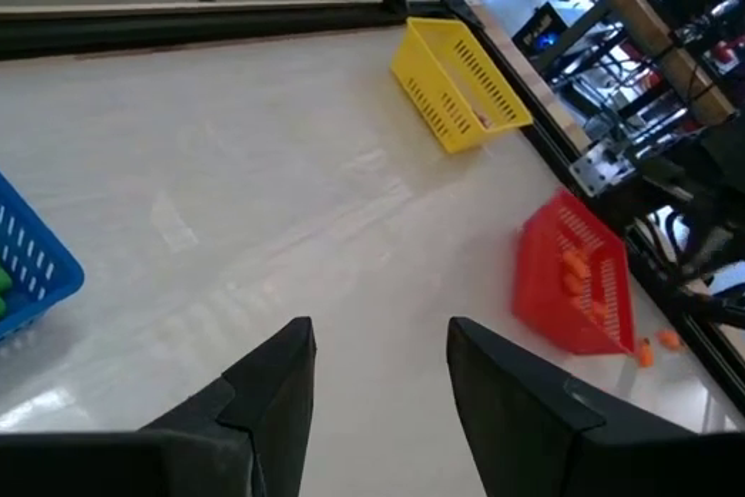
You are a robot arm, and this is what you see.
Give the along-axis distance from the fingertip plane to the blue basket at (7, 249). 114 mm
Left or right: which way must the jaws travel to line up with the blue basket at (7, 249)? left
